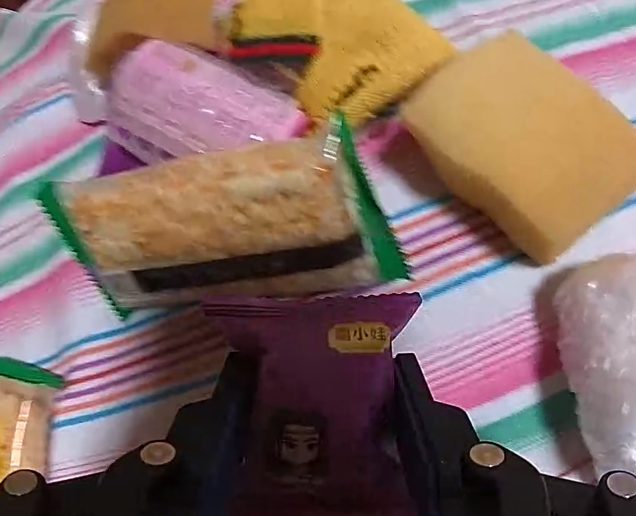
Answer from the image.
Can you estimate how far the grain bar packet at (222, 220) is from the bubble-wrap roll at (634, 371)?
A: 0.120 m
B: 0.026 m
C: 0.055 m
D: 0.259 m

A

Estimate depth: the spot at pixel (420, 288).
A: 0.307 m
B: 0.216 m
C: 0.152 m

C

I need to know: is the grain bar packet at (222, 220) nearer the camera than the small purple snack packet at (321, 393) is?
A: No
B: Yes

A

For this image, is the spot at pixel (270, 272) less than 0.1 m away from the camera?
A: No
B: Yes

A

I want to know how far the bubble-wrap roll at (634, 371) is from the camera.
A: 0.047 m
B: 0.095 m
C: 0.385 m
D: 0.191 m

B

